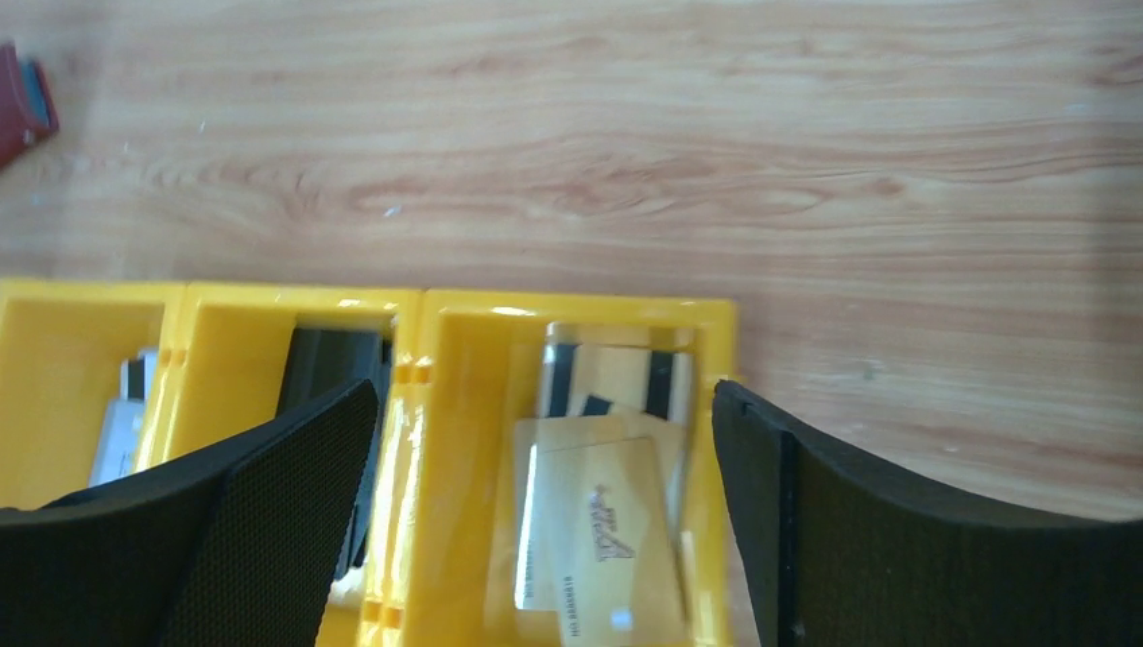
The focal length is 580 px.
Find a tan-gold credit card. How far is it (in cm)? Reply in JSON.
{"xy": [597, 512], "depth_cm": 26.6}
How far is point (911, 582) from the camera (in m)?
0.064
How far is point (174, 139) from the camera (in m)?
0.388
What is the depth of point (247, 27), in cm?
38.9
